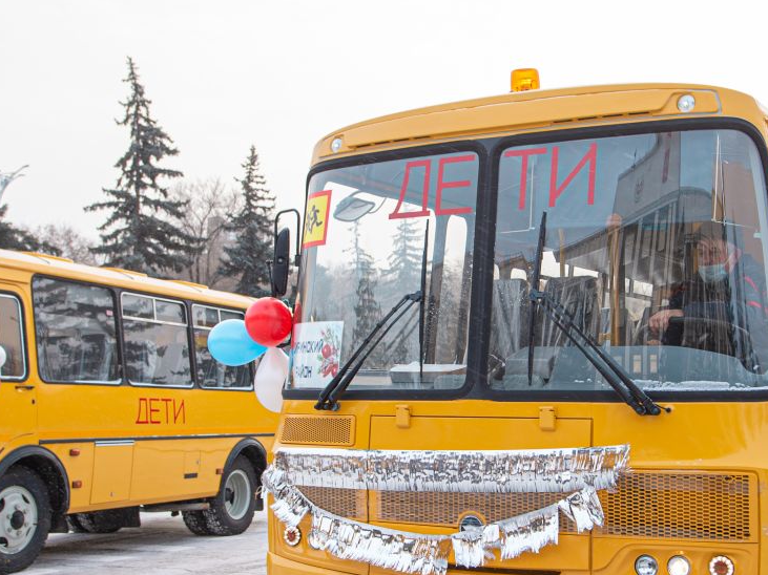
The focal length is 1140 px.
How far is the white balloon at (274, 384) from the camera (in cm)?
621.1
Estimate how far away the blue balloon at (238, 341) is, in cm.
652.0
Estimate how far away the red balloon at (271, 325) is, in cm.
605.1
